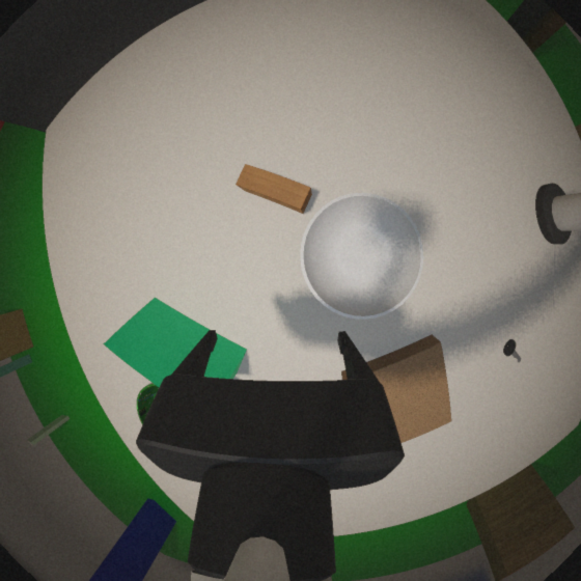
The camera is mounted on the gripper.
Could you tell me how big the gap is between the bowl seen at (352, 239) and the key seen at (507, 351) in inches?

7.6

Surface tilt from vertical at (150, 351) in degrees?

25

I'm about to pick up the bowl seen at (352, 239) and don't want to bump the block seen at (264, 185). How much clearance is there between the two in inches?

0.5

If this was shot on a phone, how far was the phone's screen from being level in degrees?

12

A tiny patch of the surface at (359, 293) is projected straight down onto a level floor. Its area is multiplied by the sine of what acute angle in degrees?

55

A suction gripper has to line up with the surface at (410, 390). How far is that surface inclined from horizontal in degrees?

0

